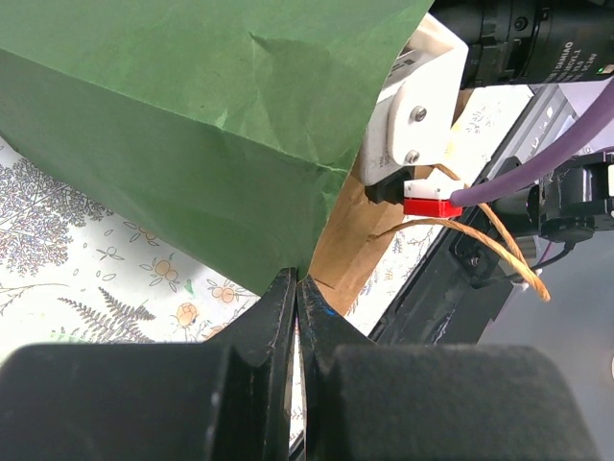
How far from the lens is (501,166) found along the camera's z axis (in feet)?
1.740

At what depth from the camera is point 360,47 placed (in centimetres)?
9.8

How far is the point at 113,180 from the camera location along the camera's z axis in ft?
0.577

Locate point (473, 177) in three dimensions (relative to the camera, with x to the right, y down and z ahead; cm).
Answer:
(23.3, -7.6, 50.2)

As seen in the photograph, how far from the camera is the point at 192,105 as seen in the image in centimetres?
11.4

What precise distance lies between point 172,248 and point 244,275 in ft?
0.579

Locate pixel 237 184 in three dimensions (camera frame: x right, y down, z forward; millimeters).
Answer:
(-20, -16, 120)

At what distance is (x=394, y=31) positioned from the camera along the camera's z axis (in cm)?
9.8

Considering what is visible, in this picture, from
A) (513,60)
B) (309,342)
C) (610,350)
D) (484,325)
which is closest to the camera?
(309,342)

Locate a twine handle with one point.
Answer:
(501, 251)

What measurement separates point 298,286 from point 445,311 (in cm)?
37.6

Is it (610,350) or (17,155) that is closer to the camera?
(17,155)

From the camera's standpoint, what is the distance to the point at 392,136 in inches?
5.45

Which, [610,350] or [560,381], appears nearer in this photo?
[560,381]

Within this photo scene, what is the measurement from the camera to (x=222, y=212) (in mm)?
136

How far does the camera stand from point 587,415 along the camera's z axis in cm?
54.4

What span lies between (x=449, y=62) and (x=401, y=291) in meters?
0.323

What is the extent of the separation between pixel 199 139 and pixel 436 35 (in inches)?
3.68
